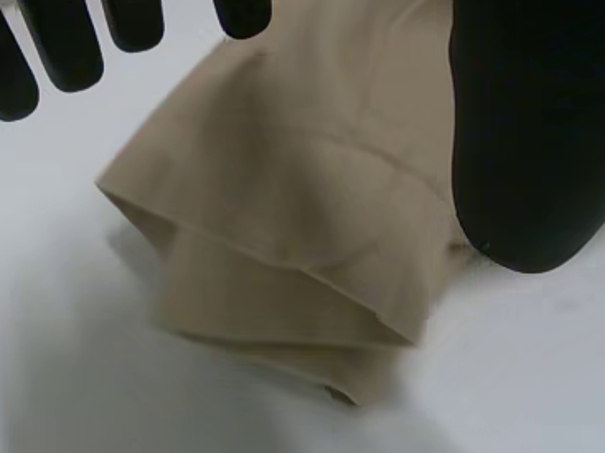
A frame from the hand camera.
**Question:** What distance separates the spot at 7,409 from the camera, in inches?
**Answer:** 10.7

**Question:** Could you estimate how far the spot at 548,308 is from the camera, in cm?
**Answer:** 28.2

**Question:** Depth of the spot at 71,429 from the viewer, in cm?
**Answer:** 26.3

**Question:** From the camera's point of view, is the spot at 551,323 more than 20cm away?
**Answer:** Yep

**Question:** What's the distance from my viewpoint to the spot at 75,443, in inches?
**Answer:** 10.2

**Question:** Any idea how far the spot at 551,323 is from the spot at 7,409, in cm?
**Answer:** 23.2

